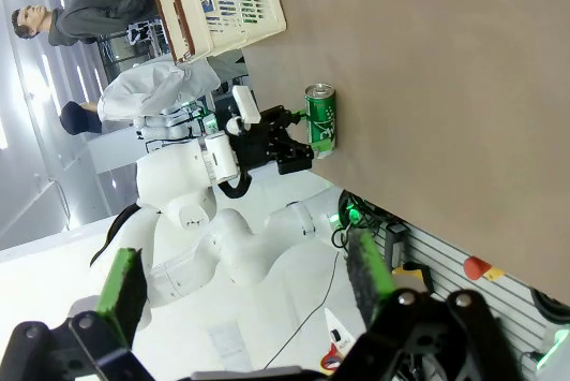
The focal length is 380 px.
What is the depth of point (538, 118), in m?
0.28
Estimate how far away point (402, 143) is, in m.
0.51
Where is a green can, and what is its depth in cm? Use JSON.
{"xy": [320, 96], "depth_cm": 64.7}
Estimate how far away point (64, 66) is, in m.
5.09
